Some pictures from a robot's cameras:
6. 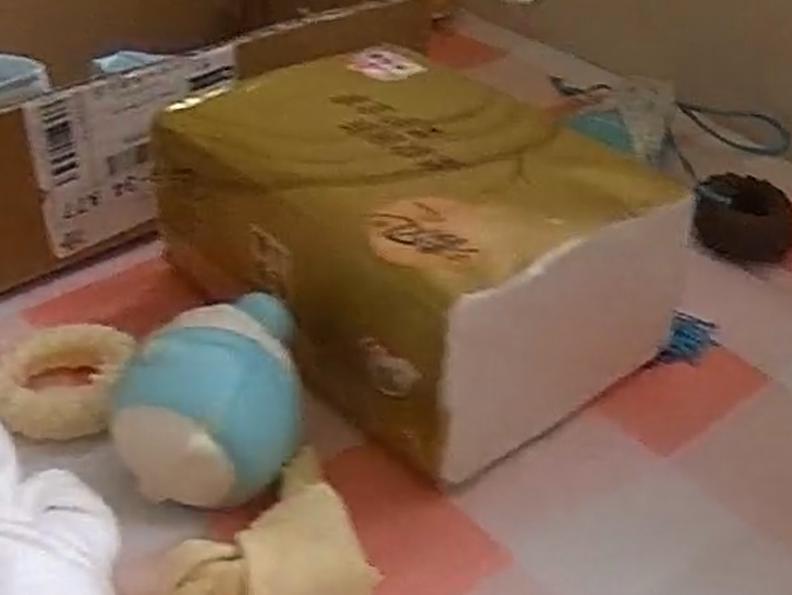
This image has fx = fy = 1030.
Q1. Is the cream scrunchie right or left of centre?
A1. left

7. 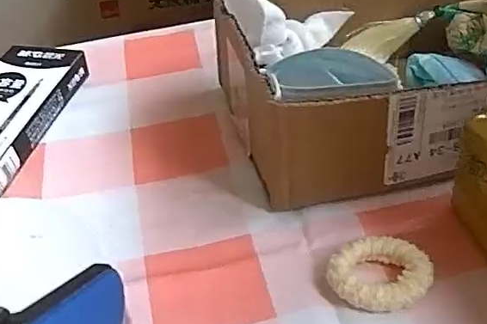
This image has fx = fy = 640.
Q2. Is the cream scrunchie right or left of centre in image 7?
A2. right

